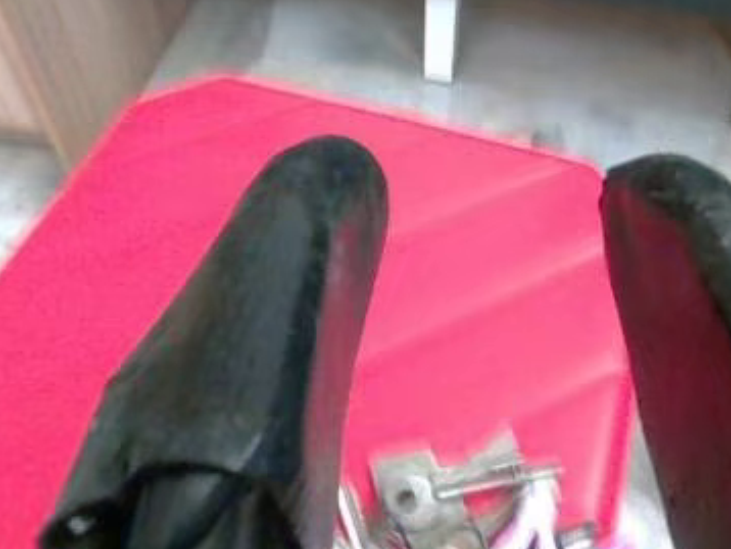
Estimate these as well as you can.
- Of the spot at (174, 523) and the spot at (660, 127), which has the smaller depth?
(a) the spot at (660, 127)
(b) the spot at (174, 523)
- b
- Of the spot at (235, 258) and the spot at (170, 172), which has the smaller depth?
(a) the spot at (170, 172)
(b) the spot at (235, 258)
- b
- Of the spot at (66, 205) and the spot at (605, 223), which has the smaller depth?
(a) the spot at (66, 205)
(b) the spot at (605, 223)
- b
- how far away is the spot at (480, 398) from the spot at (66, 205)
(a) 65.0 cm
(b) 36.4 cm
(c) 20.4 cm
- c
